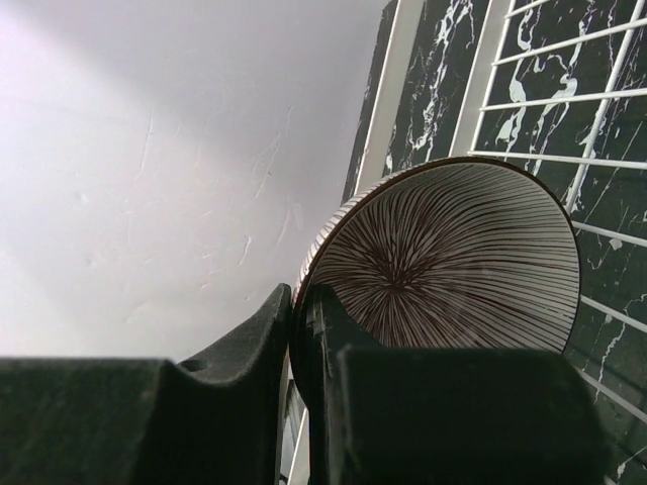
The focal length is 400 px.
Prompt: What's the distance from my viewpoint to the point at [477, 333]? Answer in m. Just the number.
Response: 0.176

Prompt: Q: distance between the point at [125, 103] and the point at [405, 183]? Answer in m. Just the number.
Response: 0.596

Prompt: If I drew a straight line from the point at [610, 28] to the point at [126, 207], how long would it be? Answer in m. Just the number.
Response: 0.649

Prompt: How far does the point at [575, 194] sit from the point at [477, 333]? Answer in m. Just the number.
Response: 0.105

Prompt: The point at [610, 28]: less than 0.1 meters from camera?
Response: no

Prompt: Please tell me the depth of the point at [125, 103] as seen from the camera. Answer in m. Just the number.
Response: 0.600

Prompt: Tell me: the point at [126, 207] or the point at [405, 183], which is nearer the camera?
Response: point at [405, 183]

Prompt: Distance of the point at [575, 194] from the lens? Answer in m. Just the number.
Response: 0.217

